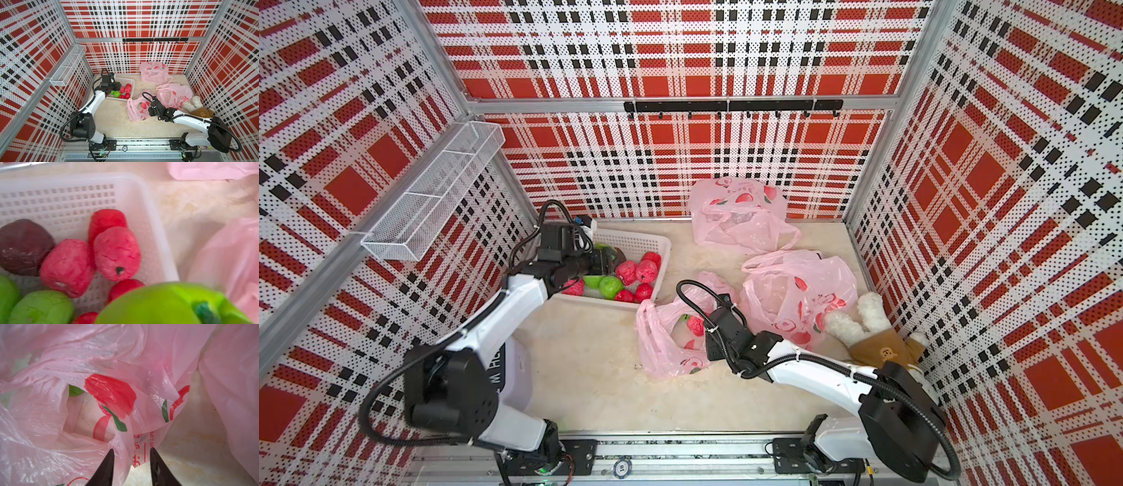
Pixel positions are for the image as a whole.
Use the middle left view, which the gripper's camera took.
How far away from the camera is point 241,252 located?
268 mm

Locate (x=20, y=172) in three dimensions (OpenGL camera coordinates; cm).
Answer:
(-21.7, 13.9, -48.0)

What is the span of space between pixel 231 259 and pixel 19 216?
0.322 m

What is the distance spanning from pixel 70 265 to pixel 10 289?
7.4 centimetres

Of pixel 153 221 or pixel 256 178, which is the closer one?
pixel 153 221

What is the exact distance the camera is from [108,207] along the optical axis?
374 millimetres

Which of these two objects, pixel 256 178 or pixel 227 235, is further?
pixel 256 178

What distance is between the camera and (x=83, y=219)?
384mm

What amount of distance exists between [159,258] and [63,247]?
0.135 m

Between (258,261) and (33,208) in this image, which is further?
(33,208)

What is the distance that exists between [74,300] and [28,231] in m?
0.115

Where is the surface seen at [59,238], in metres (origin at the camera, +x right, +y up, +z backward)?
(-0.114, 0.010, -0.398)

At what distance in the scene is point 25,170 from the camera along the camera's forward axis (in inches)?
19.00

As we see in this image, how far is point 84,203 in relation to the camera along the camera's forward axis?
0.363 metres

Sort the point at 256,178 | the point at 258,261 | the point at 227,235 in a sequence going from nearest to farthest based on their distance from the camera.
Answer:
the point at 258,261 < the point at 227,235 < the point at 256,178

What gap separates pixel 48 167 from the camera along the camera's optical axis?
49.4 centimetres

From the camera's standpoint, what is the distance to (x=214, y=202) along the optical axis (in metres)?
0.455

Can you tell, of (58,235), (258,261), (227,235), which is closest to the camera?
(258,261)

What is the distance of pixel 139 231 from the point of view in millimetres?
337

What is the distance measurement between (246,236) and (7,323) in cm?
32.1

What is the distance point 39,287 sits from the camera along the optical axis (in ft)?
1.166

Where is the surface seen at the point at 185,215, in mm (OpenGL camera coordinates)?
(119, 54, -436)

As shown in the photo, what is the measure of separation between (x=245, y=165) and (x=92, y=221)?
0.396 meters
